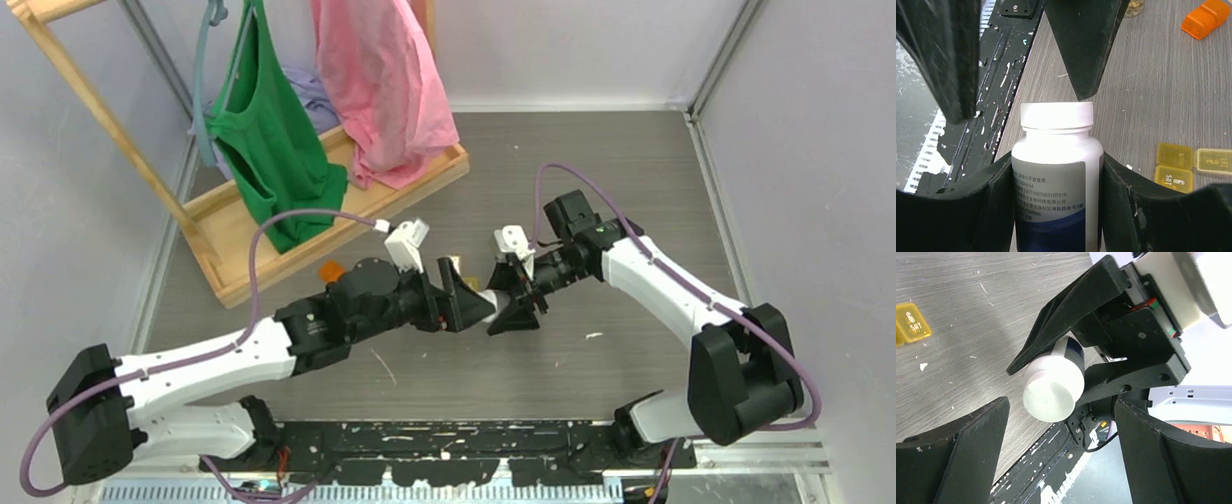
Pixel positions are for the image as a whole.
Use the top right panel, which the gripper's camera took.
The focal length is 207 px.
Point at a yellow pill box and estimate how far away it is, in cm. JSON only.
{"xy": [1177, 168], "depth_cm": 24.0}
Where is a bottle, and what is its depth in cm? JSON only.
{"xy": [1056, 174], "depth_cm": 9.1}
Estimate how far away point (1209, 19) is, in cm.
30.1
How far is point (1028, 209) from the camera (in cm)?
9.8
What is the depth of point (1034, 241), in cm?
10.0
